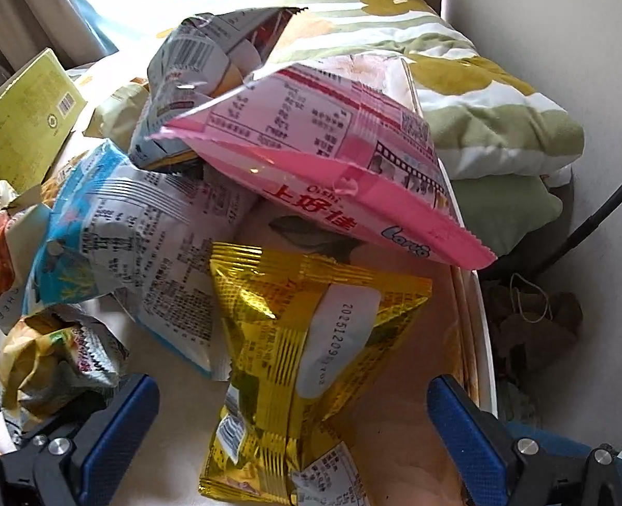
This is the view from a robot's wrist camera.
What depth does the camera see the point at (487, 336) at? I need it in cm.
Maybe 10.3 cm.
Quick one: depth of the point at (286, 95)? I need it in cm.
The depth is 9.5 cm.
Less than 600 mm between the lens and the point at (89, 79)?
No
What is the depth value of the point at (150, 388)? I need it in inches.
The depth is 3.7 in.
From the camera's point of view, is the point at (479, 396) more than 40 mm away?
Yes
